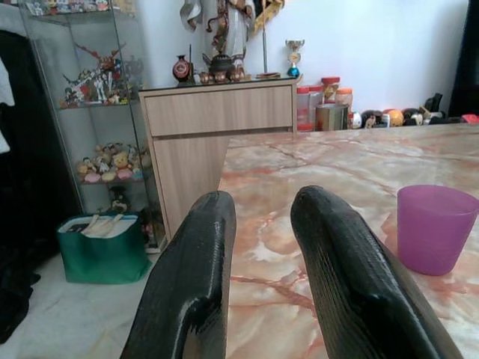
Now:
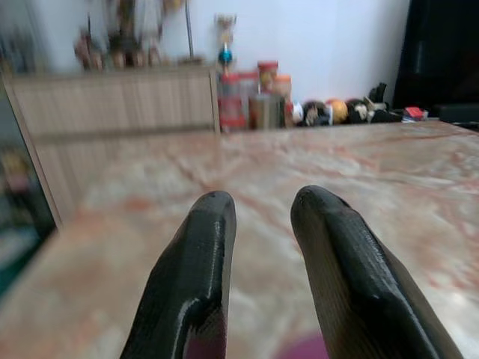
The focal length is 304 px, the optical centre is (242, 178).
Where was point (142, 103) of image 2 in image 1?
[237, 109]
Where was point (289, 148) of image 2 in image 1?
[361, 140]
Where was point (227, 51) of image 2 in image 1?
[295, 69]
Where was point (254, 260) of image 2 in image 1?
[357, 194]
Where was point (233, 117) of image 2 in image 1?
[302, 123]
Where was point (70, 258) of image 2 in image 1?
[237, 192]
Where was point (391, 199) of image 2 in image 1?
[449, 167]
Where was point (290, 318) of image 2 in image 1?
[388, 214]
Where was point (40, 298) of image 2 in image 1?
hidden
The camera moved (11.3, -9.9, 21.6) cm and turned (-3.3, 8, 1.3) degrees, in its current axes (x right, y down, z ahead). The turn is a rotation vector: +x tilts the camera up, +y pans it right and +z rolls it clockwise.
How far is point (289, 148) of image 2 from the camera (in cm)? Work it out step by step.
In image 1: (361, 140)
Lens distortion: small
With the camera's turn undone = (361, 140) rotated by (3.3, -8, -1.3) degrees = (314, 122)
Disparity in y = 122 - 148 = -26 px
Pixels from centre = 122 - 178 = -56 px
Depth = (focal length * move down - pixels from centre * move ahead) / disparity = (304 * (-9.9) - (-56) * 21.6) / (-26) = (-3009.6 - (-1209.6)) / (-26) = -1800 / (-26) = 69.2 cm
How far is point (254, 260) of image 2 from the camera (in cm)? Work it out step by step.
In image 1: (357, 194)
Lens distortion: small
With the camera's turn undone = (357, 194) rotated by (3.3, -8, -1.3) degrees = (311, 174)
Disparity in y = 174 - 260 = -86 px
Pixels from centre = 174 - 178 = -4 px
Depth = (focal length * move down - pixels from centre * move ahead) / disparity = (304 * (-9.9) - (-4) * 21.6) / (-86) = (-3009.6 - (-86.4)) / (-86) = -2923.2 / (-86) = 34.0 cm
